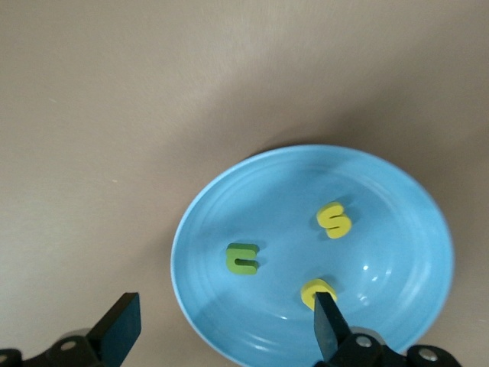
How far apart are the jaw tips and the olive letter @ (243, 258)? 0.068 m
